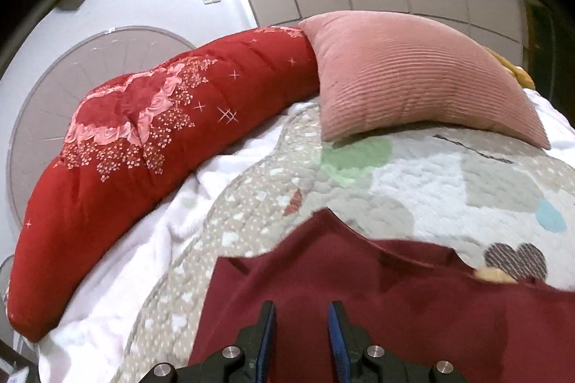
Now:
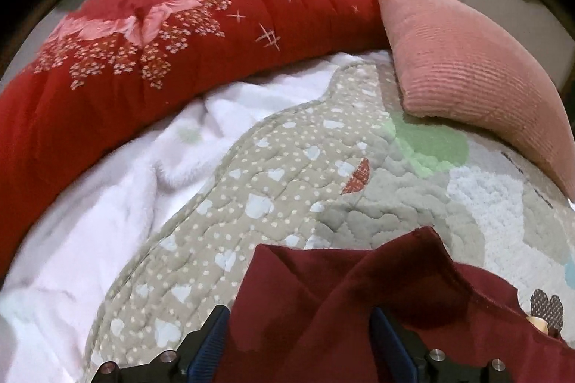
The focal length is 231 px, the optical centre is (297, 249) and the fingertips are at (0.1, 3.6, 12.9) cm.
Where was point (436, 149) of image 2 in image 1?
[358, 161]
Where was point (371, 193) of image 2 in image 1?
[304, 211]
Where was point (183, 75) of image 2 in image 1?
[175, 161]
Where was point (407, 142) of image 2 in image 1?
[331, 165]
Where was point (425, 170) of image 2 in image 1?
[348, 180]
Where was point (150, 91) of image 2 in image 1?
[156, 176]
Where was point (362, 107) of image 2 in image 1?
[302, 149]
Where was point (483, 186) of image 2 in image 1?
[410, 173]
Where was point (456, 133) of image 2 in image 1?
[380, 139]
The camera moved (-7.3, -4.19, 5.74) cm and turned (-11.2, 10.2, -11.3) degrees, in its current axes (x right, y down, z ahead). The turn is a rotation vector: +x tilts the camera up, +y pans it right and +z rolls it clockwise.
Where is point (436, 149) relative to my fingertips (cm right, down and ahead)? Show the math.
In image 1: (358, 161)
Lens distortion: too large to triangulate
Depth by eye ~ 16.2 cm
Right of the camera ~ 12.2 cm
Down from the camera ~ -8.8 cm
From the fingertips = (right, down, depth) - fingertips = (12.2, -8.8, 16.2) - (0.1, 3.6, 12.9) = (12.1, -12.4, 3.3) cm
Would closing now pinch that exact spot? no
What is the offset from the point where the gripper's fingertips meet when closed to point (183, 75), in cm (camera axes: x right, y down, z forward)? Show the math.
In image 1: (175, 161)
Lens distortion: too large to triangulate
Depth by eye ~ 14.9 cm
Right of the camera ~ -10.6 cm
Down from the camera ~ -16.2 cm
From the fingertips = (right, down, depth) - fingertips = (-10.6, -16.2, 14.9) - (0.1, 3.6, 12.9) = (-10.7, -19.8, 2.0) cm
Would closing now pinch that exact spot? no
